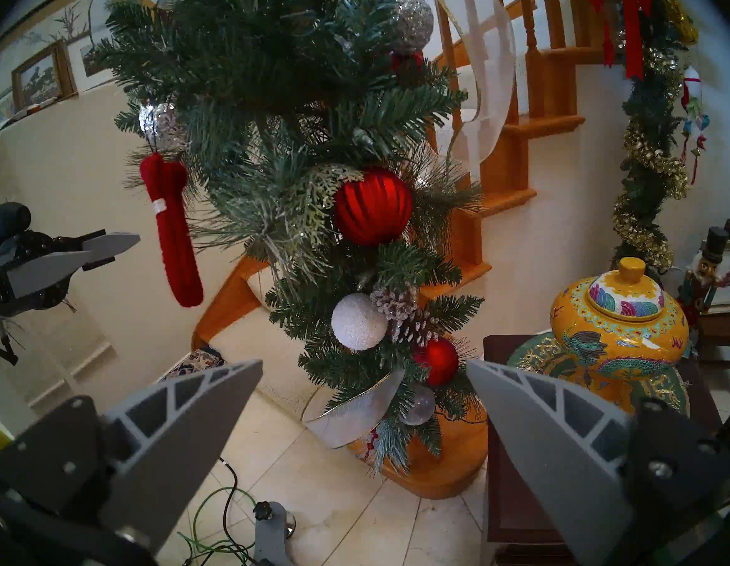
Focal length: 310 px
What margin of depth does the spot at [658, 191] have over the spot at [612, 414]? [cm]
61.8 cm.
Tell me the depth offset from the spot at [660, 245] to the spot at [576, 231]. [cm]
22.6 cm.
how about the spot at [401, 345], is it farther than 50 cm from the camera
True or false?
False.
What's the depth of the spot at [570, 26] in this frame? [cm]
69.5 cm.
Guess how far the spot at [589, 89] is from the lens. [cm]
73.6 cm.
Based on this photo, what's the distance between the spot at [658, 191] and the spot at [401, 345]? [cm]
88.5 cm.
